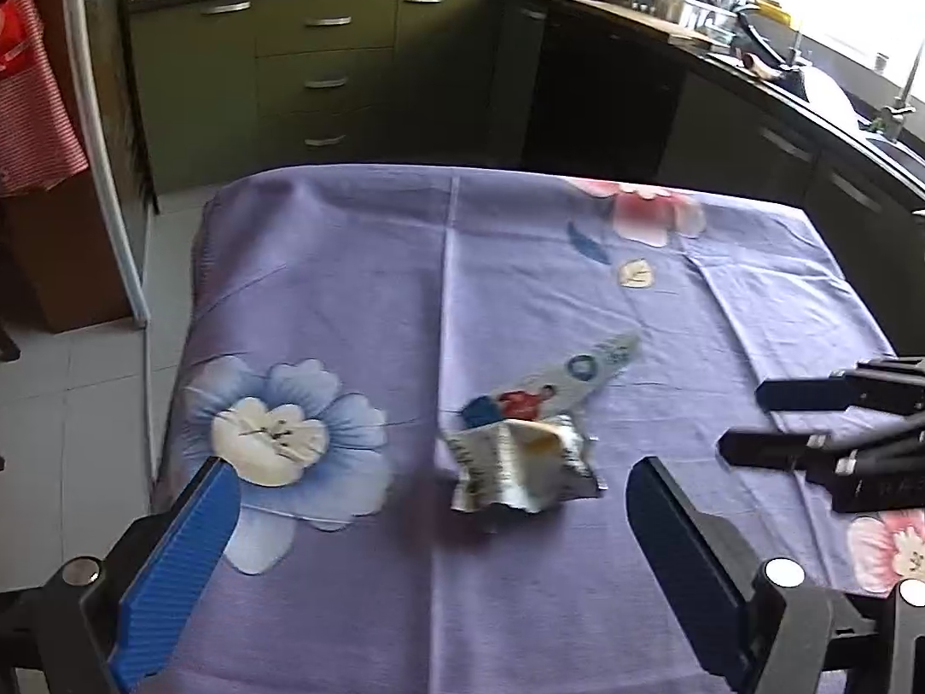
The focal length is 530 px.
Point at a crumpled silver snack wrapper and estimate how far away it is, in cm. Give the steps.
Position in the image: (522, 467)
Edge pixels: (519, 420), (529, 512)
Apparent span = √((529 − 519)² + (512 − 420)²) = 93 px
Physical span ≈ 4.8 cm
Depth = focal length × physical span / apparent span = 530 × 4.8 / 93 = 27.4 cm
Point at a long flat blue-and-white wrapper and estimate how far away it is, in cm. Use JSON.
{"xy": [556, 377], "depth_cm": 30.6}
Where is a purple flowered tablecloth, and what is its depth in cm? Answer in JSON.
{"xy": [522, 663], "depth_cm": 20.3}
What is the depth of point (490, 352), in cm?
34.8
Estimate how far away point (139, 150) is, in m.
1.504
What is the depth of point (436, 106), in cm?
182.8
